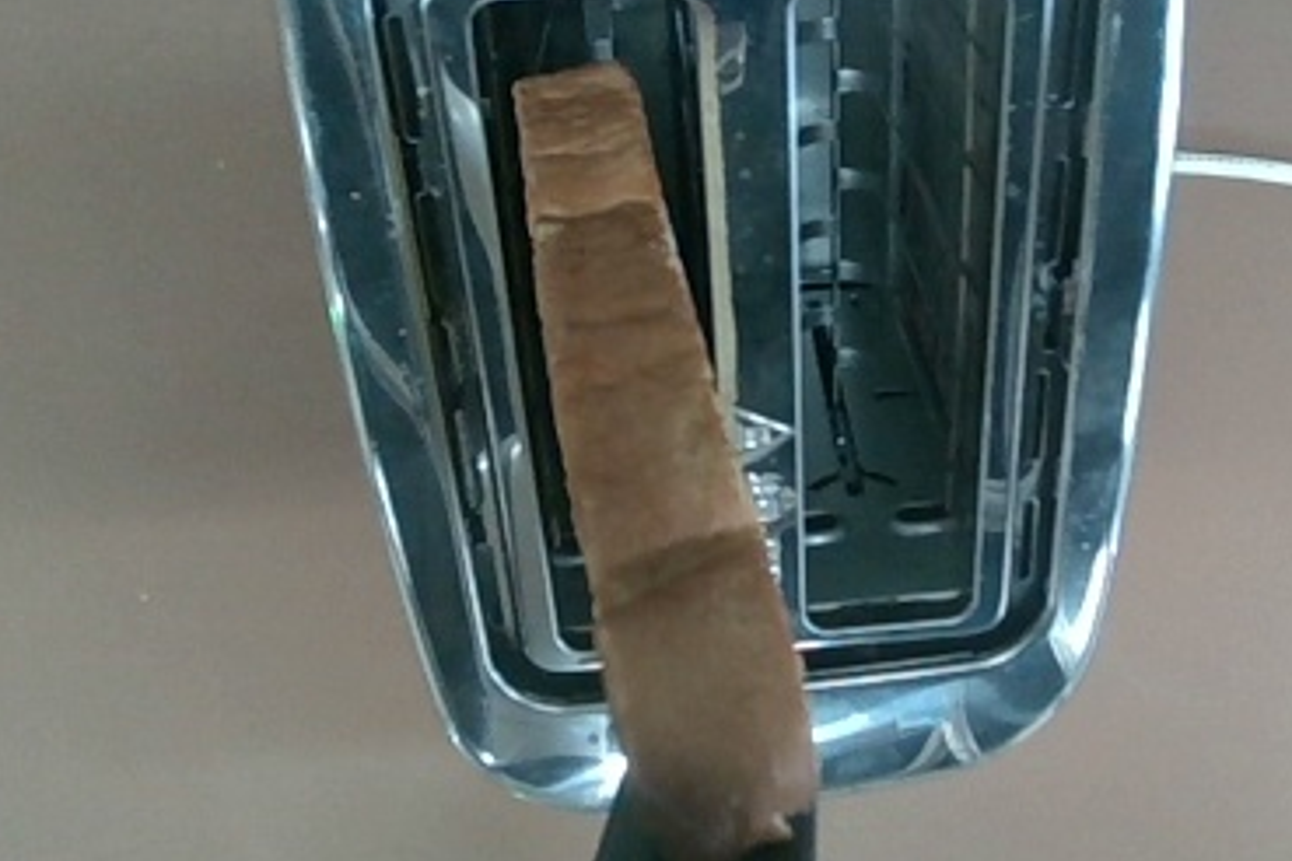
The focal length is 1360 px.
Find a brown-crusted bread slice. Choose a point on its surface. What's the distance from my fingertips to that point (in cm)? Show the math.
Where the fingertips would meet: pixel (728, 834), depth ~ 16.4 cm
Brown-crusted bread slice: pixel (695, 635), depth ~ 14.6 cm
Ahead = object depth - fingertip depth = 14.6 - 16.4 = -1.8 cm
Right of the fingertips ~ -0.2 cm
Down from the fingertips ~ -2.8 cm
Straight-line distance = sqrt(ahead**2 + right**2 + down**2) = sqrt((-1.8)**2 + (-0.2)**2 + (-2.8)**2) = 3.3 cm
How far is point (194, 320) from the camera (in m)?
0.43
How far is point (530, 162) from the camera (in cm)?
20.6
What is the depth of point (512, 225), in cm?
23.6
